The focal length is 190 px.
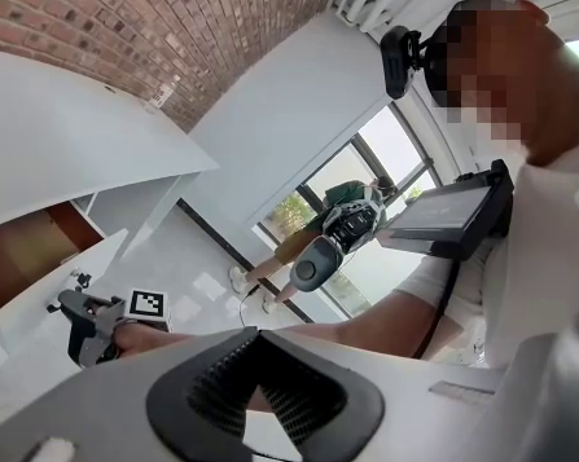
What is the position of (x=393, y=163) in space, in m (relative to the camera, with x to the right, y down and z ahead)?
(1.379, -0.877, 2.414)

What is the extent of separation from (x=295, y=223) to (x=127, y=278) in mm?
1941

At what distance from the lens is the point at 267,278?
7.929 ft

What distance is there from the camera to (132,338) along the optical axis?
18.4cm

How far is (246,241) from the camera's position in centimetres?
226.0

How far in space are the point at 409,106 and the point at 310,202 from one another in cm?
175.7

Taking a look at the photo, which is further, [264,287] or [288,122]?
[264,287]

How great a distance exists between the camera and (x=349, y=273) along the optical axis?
2.85 meters

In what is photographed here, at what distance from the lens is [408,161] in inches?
95.45

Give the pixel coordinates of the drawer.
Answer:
(25, 255)

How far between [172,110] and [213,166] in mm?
728

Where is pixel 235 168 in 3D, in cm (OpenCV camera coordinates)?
(-56.5, -66.6, 195.8)

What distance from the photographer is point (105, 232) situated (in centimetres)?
85.5

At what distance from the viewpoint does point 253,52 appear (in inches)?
53.84

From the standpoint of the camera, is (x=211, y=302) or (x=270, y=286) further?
(x=270, y=286)

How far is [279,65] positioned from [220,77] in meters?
0.67

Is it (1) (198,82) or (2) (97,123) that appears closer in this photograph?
(2) (97,123)

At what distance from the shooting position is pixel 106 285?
0.76 m
